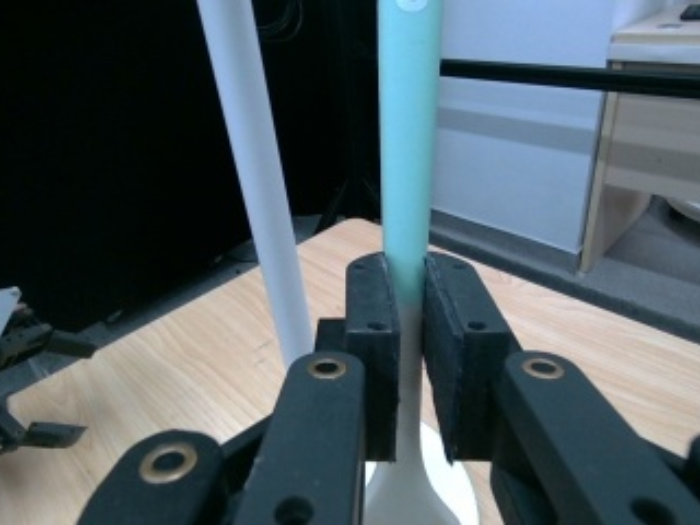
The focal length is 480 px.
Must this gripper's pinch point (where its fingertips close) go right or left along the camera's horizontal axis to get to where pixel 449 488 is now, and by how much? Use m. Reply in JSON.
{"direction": "right", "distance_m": 0.063}

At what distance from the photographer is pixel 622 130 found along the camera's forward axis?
129.9 centimetres

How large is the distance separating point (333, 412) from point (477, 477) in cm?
36.1

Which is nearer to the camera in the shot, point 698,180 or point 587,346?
point 587,346

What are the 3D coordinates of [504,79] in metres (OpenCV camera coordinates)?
(0.371, -0.438, 1.125)

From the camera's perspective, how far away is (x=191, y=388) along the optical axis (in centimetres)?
49.6

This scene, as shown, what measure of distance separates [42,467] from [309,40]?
1.528m

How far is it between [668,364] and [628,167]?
1.080m

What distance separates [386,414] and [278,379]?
43.0cm

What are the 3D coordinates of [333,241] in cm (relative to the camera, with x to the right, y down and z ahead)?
(-2.4, -3.1, 72.7)

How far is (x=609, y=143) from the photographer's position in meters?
1.339

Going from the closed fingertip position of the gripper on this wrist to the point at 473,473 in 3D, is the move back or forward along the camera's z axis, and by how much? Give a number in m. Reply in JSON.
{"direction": "forward", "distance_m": 0.264}

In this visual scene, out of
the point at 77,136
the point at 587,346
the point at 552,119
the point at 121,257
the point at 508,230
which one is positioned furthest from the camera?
the point at 508,230

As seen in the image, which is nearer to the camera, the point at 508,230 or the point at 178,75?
the point at 178,75

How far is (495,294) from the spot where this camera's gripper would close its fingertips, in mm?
485

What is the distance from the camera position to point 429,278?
9.5 cm

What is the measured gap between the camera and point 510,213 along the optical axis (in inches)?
65.89

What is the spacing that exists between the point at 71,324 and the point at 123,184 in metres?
0.457

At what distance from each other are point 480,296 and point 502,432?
0.078ft

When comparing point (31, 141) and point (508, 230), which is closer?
point (31, 141)

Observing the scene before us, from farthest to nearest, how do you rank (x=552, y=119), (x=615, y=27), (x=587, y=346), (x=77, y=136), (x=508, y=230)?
1. (x=508, y=230)
2. (x=552, y=119)
3. (x=77, y=136)
4. (x=615, y=27)
5. (x=587, y=346)

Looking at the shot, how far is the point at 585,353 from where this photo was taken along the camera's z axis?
468mm

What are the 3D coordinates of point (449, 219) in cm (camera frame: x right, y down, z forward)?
(39.9, -17.0, 188.6)

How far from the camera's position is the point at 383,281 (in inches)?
3.60

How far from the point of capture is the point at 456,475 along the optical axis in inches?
14.27

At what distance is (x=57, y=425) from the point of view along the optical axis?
1.304 feet

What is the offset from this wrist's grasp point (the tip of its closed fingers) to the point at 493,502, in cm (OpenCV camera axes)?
(9.5, 17.3, 23.9)
